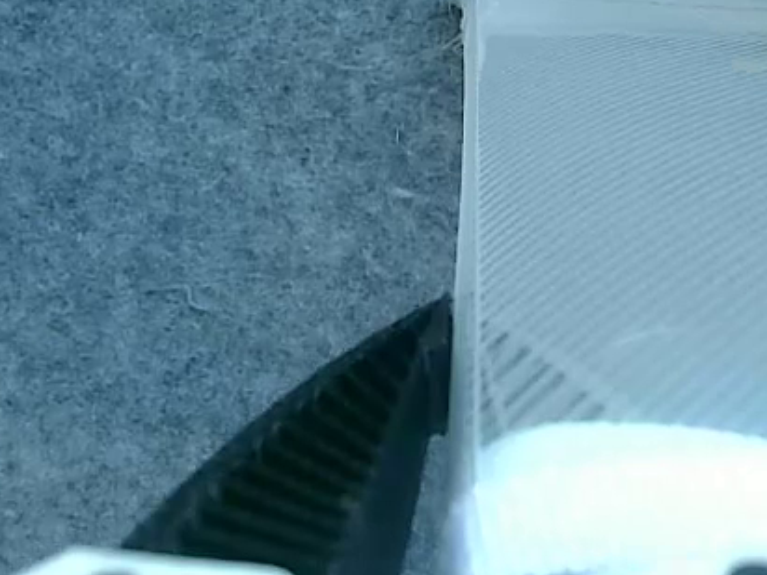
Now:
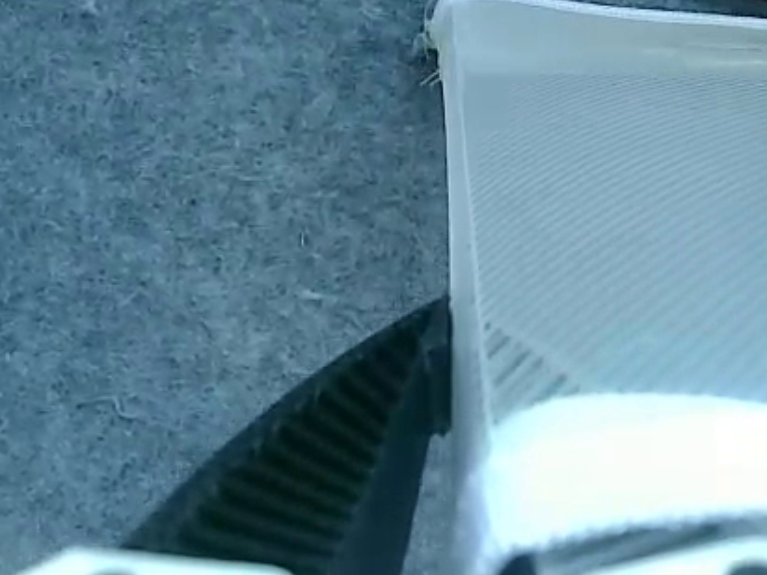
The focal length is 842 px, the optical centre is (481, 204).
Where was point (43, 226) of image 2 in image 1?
[130, 102]
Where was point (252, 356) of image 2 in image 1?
[333, 253]
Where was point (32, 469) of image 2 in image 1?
[94, 356]
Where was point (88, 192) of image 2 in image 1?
[179, 71]
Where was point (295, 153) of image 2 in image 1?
[396, 45]
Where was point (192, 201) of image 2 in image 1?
[286, 88]
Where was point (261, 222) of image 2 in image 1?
[355, 114]
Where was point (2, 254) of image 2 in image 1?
[85, 129]
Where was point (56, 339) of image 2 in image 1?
[131, 221]
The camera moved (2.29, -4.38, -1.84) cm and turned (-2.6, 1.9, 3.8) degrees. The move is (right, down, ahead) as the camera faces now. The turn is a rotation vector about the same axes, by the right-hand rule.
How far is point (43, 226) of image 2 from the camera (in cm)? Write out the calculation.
Match in image 1: (130, 102)
Lens distortion: small
Corrected for the turn = (130, 102) rotated by (2.6, -1.9, -3.8) degrees = (87, 86)
Disparity in y = 86 − 226 = -140 px
Pixels from centre = 86 − 204 = -118 px
Depth = (focal length × move down − pixels from centre × move ahead) ÷ disparity = (842 × (-4.38) − (-118) × (-1.84)) ÷ (-140) = (-3687.96 − 217.12) ÷ (-140) = -3905.08 ÷ (-140) = 27.9 cm
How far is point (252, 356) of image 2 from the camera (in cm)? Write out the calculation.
Match in image 1: (333, 253)
Lens distortion: small
Corrected for the turn = (333, 253) rotated by (2.6, -1.9, -3.8) degrees = (307, 226)
Disparity in y = 226 − 356 = -130 px
Pixels from centre = 226 − 204 = 22 px
Depth = (focal length × move down − pixels from centre × move ahead) ÷ disparity = (842 × (-4.38) − 22 × (-1.84)) ÷ (-130) = (-3687.96 − (-40.48)) ÷ (-130) = -3647.48 ÷ (-130) = 28.1 cm
